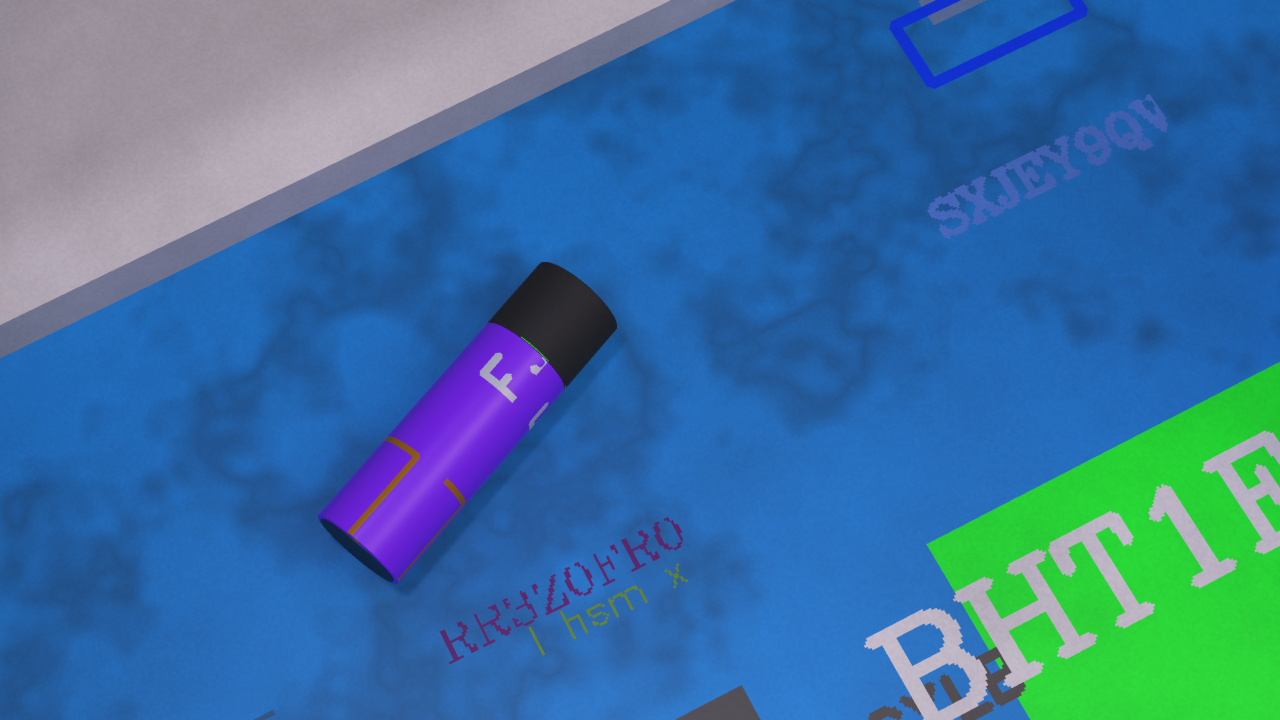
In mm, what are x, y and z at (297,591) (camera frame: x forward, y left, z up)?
(436, 69, -47)

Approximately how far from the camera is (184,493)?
44.5cm

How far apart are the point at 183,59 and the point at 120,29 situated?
0.016 m

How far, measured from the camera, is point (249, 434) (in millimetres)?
449

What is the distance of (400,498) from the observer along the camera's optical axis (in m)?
0.421

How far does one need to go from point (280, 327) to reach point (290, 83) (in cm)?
5.3

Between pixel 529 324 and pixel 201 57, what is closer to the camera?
pixel 529 324

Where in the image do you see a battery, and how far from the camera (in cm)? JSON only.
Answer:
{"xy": [468, 421], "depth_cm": 42.7}

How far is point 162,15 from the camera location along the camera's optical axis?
0.471m

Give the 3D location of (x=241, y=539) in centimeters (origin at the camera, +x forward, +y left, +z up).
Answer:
(44.1, 8.1, -3.7)

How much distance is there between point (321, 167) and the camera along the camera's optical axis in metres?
0.457

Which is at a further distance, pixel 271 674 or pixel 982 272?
pixel 982 272

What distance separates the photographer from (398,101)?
1.515ft

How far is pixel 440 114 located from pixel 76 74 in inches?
3.14

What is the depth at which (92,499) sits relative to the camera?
445 millimetres

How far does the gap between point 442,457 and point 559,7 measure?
108mm

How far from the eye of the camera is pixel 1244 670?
42.5 cm
